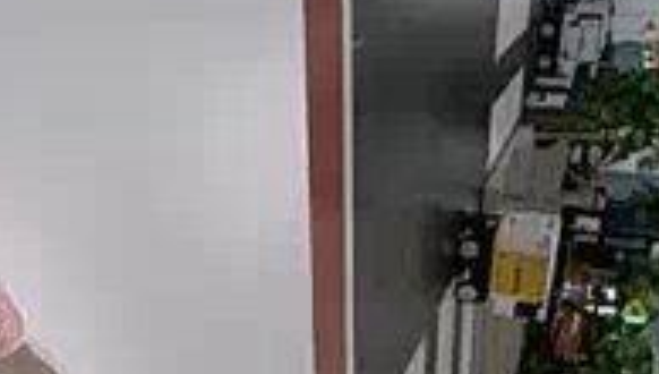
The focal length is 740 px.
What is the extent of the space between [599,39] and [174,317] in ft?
30.62

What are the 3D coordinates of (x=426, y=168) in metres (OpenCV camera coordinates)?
(0.562, -0.104, 4.598)

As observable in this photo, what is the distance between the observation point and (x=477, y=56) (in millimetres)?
5727

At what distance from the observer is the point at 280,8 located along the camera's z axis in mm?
408

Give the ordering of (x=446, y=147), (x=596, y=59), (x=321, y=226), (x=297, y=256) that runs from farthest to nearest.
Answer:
(x=596, y=59) > (x=446, y=147) > (x=321, y=226) > (x=297, y=256)

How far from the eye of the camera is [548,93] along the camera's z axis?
9.00 metres

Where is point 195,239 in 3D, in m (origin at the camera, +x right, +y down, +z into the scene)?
(-0.065, 0.025, 0.348)

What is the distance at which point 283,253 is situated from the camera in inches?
17.58

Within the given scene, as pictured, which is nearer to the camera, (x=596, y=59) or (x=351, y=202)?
(x=351, y=202)

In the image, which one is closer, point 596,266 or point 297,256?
point 297,256

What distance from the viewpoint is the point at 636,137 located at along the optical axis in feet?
28.08

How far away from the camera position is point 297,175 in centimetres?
45.3

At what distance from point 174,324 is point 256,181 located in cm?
9.9

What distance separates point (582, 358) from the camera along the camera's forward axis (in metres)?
10.60

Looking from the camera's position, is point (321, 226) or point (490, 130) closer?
point (321, 226)

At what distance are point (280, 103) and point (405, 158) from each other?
12.225 ft

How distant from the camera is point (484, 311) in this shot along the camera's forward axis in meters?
7.15

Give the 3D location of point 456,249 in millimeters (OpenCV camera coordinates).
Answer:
(944, 488, 5786)

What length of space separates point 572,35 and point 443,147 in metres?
4.62

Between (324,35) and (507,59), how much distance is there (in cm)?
462.6

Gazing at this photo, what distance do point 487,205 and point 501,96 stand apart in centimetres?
109.8

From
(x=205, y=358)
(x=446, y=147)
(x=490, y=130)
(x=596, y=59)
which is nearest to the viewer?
(x=205, y=358)

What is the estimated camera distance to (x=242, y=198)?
1.276ft
